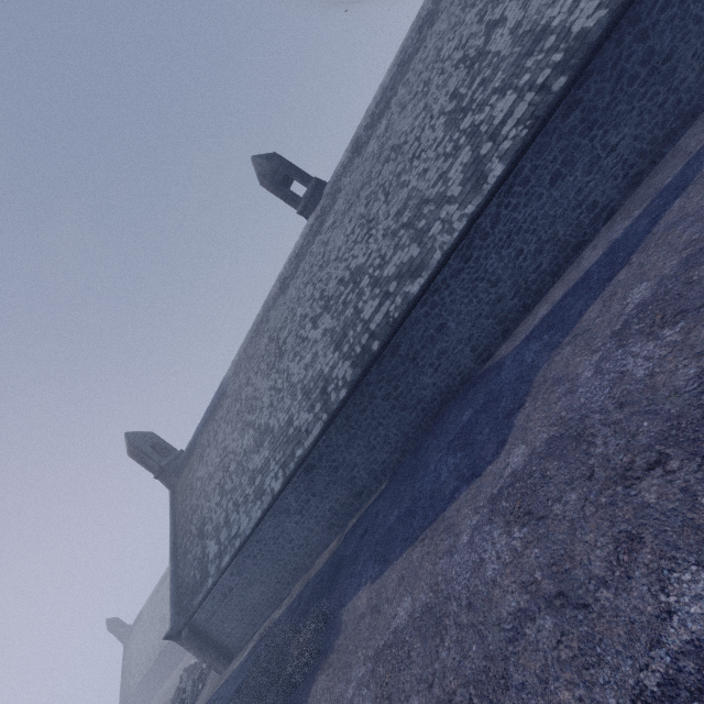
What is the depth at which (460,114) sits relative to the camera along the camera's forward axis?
10727 mm

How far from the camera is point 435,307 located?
10406mm

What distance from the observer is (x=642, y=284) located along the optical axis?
582 centimetres

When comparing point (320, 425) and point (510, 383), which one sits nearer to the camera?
point (510, 383)

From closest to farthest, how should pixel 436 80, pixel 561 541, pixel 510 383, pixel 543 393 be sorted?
pixel 561 541, pixel 543 393, pixel 510 383, pixel 436 80

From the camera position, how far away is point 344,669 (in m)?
6.68

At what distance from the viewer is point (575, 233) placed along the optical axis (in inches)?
358

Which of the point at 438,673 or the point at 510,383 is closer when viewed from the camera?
the point at 438,673

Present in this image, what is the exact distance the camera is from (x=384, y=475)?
40.4 ft

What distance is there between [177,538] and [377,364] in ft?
56.4

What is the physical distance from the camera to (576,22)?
837cm

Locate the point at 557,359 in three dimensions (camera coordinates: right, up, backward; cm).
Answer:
(398, -14, -683)

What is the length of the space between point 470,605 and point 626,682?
2279 millimetres

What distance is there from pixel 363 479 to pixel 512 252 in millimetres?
8767

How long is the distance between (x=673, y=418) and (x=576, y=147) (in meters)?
7.78

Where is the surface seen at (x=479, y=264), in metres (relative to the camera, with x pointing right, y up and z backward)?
(3.54, 2.44, -9.82)

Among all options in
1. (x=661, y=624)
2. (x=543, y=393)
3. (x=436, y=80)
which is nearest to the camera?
(x=661, y=624)

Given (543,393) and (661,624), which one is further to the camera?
(543,393)

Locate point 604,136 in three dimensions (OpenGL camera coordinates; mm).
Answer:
(6051, 5155, -8438)

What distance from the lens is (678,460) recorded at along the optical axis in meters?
3.43

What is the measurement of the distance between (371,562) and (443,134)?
12.6 m

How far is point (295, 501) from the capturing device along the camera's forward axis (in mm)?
13531

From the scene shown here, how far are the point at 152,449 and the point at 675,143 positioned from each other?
90.8 feet
